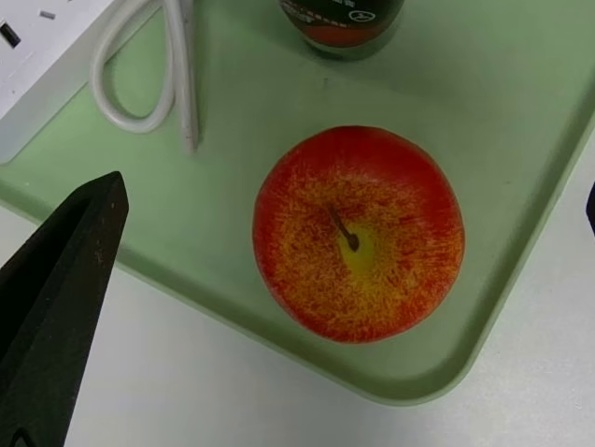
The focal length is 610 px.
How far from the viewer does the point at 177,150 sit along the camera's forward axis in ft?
0.92

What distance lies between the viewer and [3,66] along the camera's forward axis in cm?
26.1

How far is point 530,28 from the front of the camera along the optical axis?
25.5cm

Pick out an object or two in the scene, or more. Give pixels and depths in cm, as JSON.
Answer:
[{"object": "apple", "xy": [360, 233], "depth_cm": 20.7}]

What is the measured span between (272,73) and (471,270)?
0.12 metres

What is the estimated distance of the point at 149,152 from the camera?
0.28 metres

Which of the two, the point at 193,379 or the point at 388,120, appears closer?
the point at 388,120

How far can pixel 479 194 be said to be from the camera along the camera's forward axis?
0.26m

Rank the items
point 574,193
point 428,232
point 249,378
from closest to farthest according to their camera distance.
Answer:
point 428,232
point 574,193
point 249,378

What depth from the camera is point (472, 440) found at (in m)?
0.27

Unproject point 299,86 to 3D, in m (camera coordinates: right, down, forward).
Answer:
(0.001, -0.061, 0.271)

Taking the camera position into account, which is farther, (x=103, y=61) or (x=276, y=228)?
(x=103, y=61)

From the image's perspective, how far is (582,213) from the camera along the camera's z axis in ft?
0.84

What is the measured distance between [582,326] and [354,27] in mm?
158

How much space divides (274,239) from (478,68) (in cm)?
12.3

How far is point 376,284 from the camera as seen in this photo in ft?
0.67

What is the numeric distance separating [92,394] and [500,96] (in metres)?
0.23

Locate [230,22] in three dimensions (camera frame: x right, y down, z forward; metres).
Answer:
(-0.031, -0.091, 0.275)
